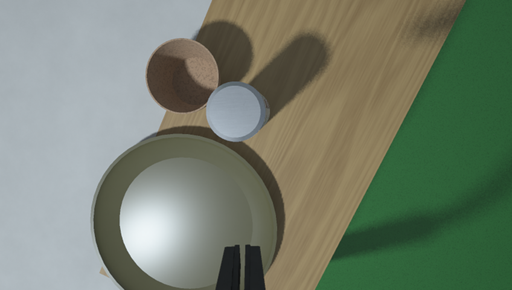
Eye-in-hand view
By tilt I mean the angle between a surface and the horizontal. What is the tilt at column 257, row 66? Roughly 0°
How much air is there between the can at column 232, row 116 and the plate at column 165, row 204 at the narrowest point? Roughly 25 mm
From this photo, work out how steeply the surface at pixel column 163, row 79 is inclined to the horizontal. Roughly 79°
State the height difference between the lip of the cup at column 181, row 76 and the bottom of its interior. Roughly 57 mm
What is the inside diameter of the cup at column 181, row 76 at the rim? Roughly 79 mm
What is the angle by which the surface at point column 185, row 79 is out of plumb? Roughly 90°
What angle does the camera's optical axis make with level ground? Roughly 82°
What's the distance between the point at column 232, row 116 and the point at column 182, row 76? Roughly 160 mm
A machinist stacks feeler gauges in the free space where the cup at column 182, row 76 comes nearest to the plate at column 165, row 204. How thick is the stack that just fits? Roughly 31 mm
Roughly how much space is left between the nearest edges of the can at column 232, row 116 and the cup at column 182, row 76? Roughly 11 mm
